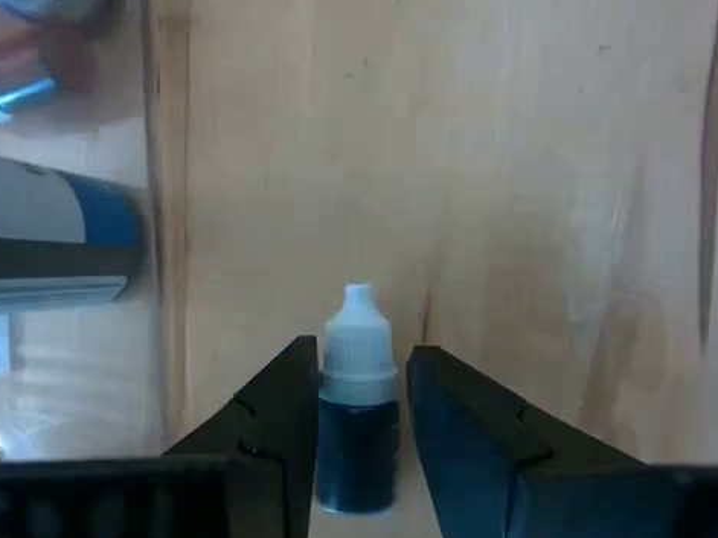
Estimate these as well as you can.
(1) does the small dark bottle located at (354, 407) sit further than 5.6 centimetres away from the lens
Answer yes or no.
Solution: yes
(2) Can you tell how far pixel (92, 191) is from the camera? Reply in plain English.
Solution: The photo places pixel (92, 191) at a depth of 11.9 centimetres.
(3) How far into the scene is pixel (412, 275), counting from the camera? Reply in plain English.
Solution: The photo places pixel (412, 275) at a depth of 11.7 centimetres.
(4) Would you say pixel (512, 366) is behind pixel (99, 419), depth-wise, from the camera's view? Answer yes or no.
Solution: no
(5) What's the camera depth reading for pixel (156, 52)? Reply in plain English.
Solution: Relative to the camera, pixel (156, 52) sits at a depth of 13.2 centimetres.
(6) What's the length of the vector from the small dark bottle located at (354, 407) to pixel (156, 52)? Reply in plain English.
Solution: Measured in 3D, the distance from the small dark bottle located at (354, 407) to pixel (156, 52) is 10.9 centimetres.
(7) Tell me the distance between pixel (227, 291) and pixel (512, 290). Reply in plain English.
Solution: Pixel (227, 291) and pixel (512, 290) are 7.0 centimetres apart.
